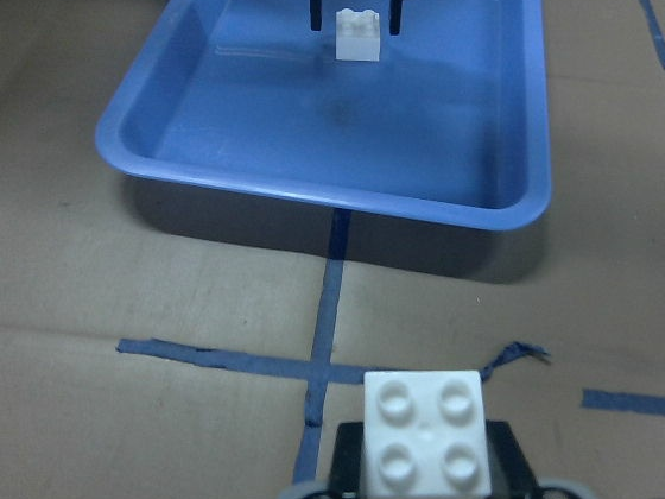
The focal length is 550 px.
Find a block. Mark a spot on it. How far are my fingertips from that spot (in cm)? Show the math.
Where the fingertips would meet: at (422, 456), depth ≈ 16.0 cm
Block: at (425, 448), depth ≈ 14.4 cm
Ahead = object depth − fingertip depth = 14.4 − 16.0 = -1.6 cm
Right of the fingertips ≈ 0.0 cm
Down from the fingertips ≈ -0.8 cm
Total distance = √(ahead² + right² + down²) = √((-1.6)² + 0.0² + (-0.8)²) = 1.8 cm
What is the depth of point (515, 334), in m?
0.300
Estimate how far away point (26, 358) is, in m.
0.272
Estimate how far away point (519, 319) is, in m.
0.305
